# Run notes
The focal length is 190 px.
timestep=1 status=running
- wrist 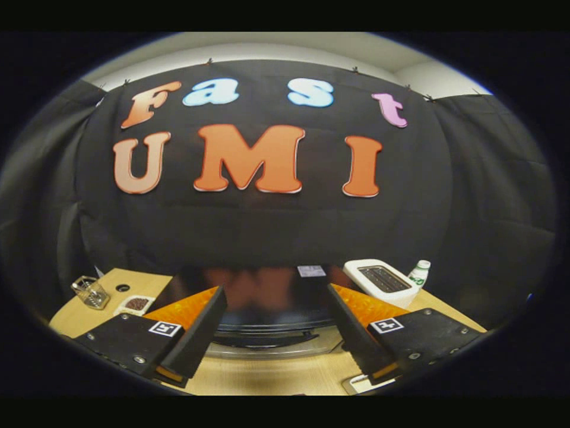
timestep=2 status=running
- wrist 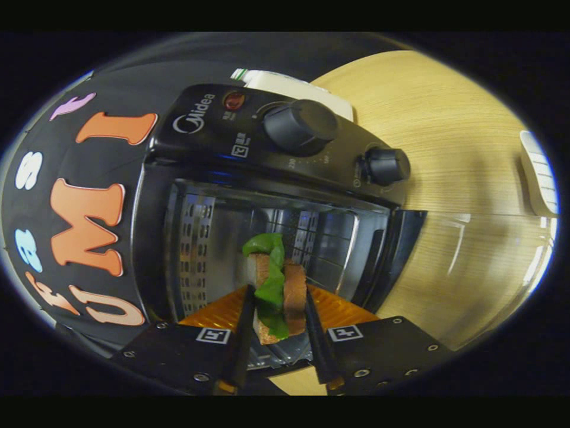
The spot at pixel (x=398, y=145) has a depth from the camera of 166 millimeters.
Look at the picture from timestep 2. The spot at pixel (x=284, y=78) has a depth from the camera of 175 millimeters.
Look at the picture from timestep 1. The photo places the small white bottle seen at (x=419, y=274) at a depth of 426 millimeters.
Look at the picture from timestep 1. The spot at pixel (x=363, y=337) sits 71 millimeters from the camera.
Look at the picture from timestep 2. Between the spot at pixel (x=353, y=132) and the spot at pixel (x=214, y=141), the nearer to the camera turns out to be the spot at pixel (x=214, y=141).
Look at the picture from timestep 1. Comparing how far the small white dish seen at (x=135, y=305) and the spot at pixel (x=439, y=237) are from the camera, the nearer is the small white dish seen at (x=135, y=305).
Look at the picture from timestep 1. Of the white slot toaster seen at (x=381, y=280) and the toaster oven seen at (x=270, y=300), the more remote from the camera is the white slot toaster.
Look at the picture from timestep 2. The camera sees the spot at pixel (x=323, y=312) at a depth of 95 millimeters.
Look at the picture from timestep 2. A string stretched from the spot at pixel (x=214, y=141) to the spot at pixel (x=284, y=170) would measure 41 millimeters.
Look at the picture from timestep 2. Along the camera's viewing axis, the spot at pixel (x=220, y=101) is 84 millimeters out.
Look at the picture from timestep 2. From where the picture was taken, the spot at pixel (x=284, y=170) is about 102 millimeters away.
